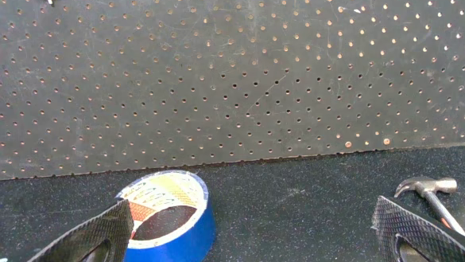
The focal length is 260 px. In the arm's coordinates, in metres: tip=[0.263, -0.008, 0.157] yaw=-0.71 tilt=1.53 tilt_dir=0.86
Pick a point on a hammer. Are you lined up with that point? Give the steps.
Hammer: pixel (429, 192)
Going straight down, the gripper lands: below the image
Error right in the image ≈ 0.174 m
Error up in the image ≈ 0.129 m
Image right, in the arm's axes = (cos(yaw), sin(yaw)) = (cos(-0.71), sin(-0.71)) = (0.758, -0.652)
Image up, in the arm's axes = (-sin(yaw), cos(yaw)) = (0.652, 0.758)
Move = error right × image right + error up × image up = 0.174 × (0.758, -0.652) + 0.129 × (0.652, 0.758) = (0.216, -0.016) m
New position = tip + move = (0.263, -0.008) + (0.216, -0.016) = (0.479, -0.024) m
Distance to move = √(0.216² + (-0.016)²) = 0.217 m
Lined up (within 0.02 m)? 0.217 ≥ 0.02, so no
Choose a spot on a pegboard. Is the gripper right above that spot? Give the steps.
Pegboard: pixel (278, 80)
Going straight down, the gripper lands: below the image
Error right in the image ≈ 0.024 m
Error up in the image ≈ 0.227 m
Image right, in the arm's axes = (cos(yaw), sin(yaw)) = (cos(-0.71), sin(-0.71)) = (0.758, -0.652)
Image up, in the arm's axes = (-sin(yaw), cos(yaw)) = (0.652, 0.758)
Move = error right × image right + error up × image up = 0.024 × (0.758, -0.652) + 0.227 × (0.652, 0.758) = (0.166, 0.156) m
New position = tip + move = (0.263, -0.008) + (0.166, 0.156) = (0.429, 0.148) m
Distance to move = √(0.166² + 0.156²) = 0.228 m
Lined up (within 0.02 m)? 0.228 ≥ 0.02, so no
